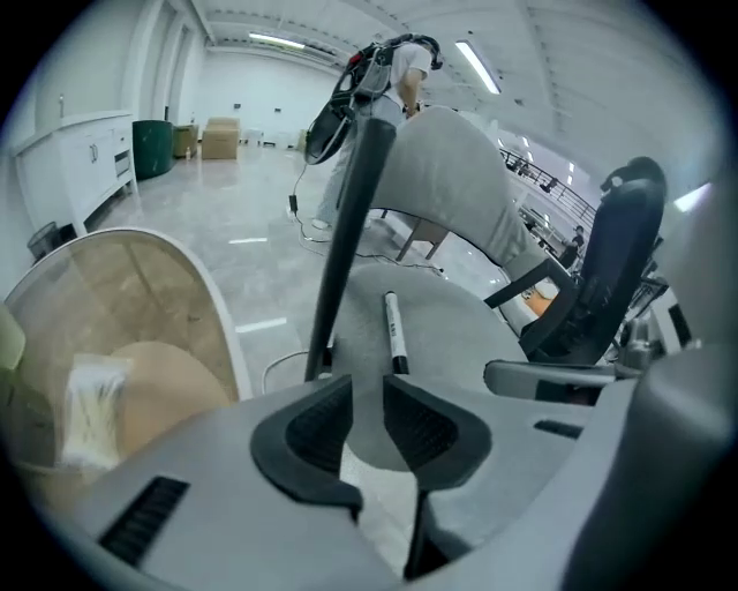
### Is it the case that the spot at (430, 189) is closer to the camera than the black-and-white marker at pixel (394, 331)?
No

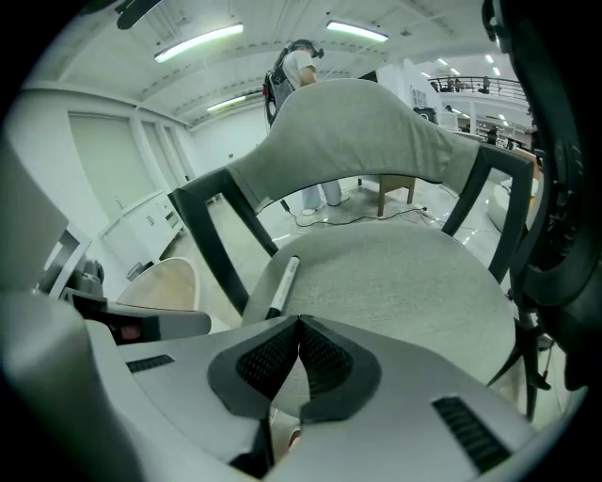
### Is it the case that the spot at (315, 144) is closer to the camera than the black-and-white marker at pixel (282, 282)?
No

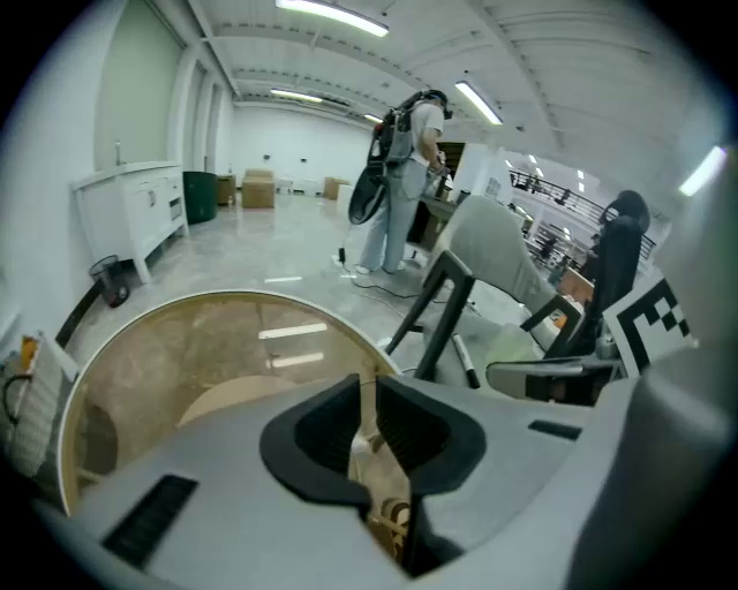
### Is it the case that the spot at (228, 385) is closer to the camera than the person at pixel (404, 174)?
Yes

